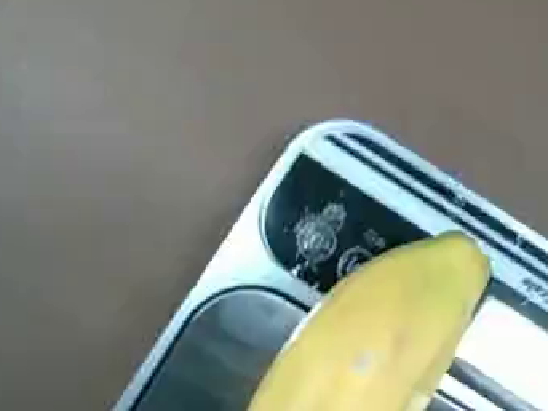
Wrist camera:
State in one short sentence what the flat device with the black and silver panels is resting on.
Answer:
The device is on a plain brown surface.
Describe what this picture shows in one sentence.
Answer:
A yellow banana lies over a white, black and silver device that looks like a kitchen scale, on a plain brown surface.
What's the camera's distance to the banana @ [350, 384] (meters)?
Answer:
0.129m
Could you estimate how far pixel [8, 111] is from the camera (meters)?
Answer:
0.215m
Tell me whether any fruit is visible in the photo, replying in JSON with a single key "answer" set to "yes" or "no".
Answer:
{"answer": "yes"}
